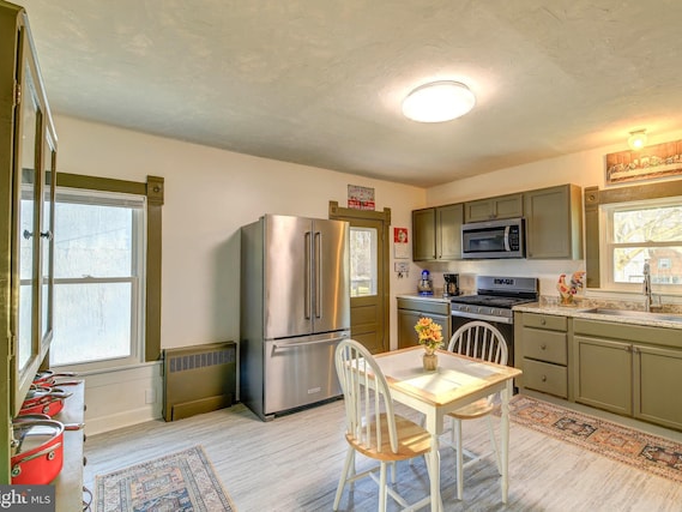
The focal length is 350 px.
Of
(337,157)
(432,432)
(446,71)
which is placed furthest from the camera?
(337,157)

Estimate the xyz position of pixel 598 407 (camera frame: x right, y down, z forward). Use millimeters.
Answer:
(2245, 1313, 2922)

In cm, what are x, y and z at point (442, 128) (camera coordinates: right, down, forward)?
(88, -109, 293)

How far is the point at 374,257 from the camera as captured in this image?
474cm

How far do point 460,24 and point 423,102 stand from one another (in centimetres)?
58

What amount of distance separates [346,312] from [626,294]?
2.73 metres

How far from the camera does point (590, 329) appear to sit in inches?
117

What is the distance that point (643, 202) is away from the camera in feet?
10.4

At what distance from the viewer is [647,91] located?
2231 mm

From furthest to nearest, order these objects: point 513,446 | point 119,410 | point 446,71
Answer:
1. point 119,410
2. point 513,446
3. point 446,71

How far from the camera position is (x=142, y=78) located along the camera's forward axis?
2208mm

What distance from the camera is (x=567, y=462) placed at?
91.3 inches

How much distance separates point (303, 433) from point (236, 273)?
167 cm

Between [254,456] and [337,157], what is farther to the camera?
[337,157]

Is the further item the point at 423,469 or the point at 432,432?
the point at 423,469

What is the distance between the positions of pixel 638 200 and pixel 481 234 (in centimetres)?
149

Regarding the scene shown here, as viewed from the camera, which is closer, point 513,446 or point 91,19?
point 91,19

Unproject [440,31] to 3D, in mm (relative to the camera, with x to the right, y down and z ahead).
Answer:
(494, -1105, 1693)

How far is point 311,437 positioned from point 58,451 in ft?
6.58

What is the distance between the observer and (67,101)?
2.55 m

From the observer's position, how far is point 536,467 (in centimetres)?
228

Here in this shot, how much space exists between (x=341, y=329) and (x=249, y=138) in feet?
6.71

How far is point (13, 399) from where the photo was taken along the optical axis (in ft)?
2.91
